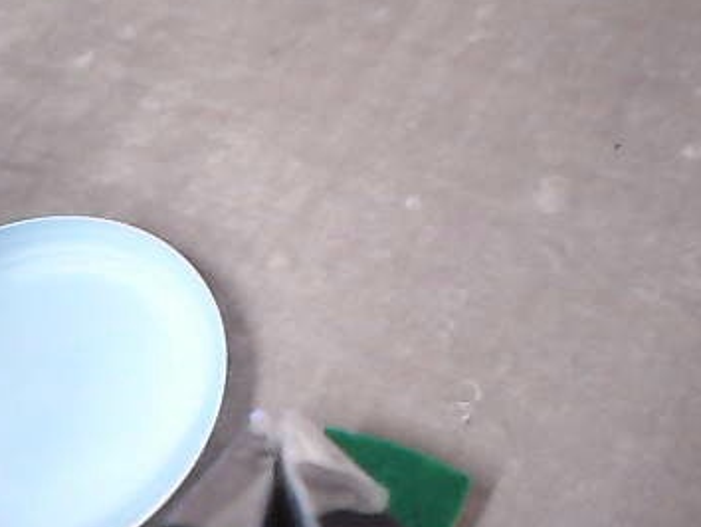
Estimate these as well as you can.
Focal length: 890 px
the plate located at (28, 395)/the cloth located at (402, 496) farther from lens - the plate
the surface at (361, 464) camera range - 15 inches
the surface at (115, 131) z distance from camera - 22 inches
